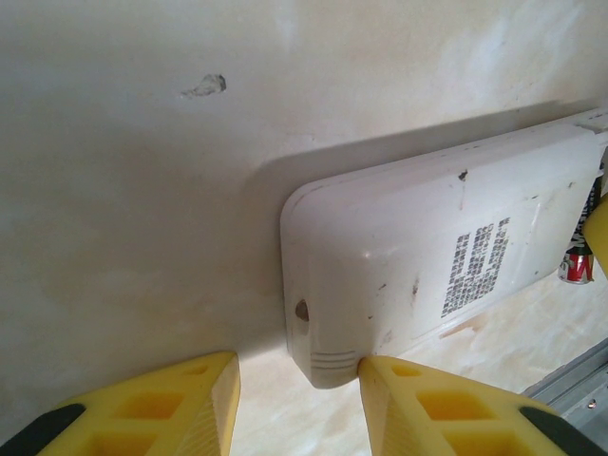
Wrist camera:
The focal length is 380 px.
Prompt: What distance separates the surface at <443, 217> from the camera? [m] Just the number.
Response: 0.079

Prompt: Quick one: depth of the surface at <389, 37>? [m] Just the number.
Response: 0.075

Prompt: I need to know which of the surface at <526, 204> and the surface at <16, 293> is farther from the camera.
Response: surface at <526, 204>

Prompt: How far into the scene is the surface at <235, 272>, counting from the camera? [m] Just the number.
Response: 0.080

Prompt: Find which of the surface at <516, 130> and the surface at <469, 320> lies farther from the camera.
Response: surface at <469, 320>

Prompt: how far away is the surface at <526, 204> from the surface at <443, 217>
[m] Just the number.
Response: 0.031

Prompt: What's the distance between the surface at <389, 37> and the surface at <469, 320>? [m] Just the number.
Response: 0.112

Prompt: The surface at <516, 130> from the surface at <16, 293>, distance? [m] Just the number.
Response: 0.122

